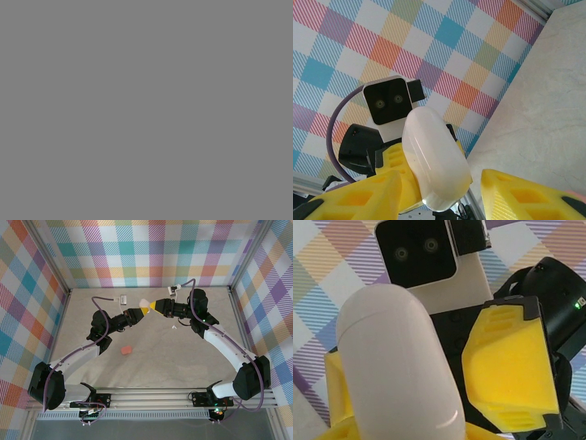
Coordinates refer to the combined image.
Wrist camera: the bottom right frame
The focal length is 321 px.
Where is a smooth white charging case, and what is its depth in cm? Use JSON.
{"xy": [397, 384], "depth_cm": 6.2}
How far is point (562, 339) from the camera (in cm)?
24.2
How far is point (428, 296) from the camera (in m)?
0.190
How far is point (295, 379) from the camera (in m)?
0.782
